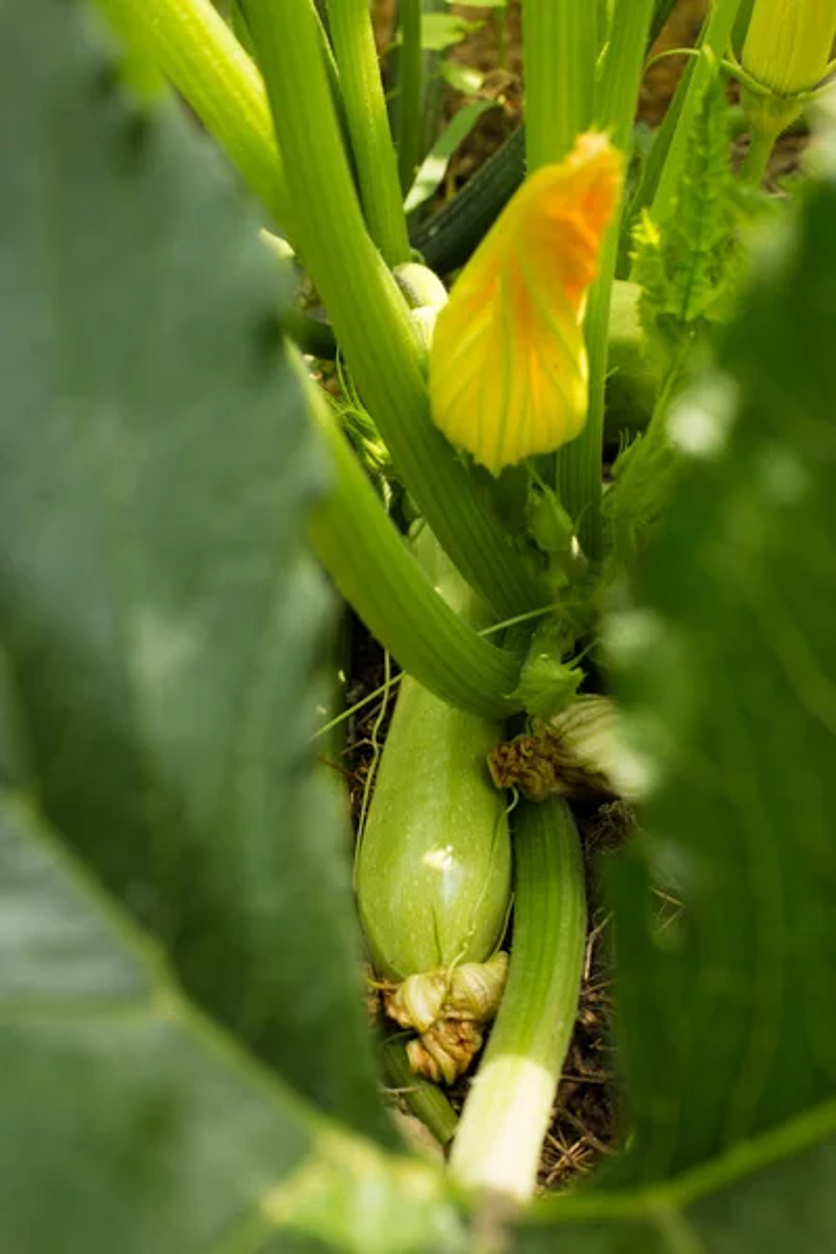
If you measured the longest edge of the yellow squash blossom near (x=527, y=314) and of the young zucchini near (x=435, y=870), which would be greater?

the young zucchini

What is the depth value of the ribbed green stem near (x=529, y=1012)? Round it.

approx. 66 centimetres

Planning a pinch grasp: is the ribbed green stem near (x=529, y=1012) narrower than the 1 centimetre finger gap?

no

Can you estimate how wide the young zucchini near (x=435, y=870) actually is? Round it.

approx. 5 centimetres

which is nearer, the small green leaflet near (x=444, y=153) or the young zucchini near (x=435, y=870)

the young zucchini

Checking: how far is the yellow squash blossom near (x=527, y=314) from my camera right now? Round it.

approx. 58 centimetres

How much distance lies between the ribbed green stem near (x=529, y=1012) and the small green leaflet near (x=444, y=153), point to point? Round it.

approx. 44 centimetres

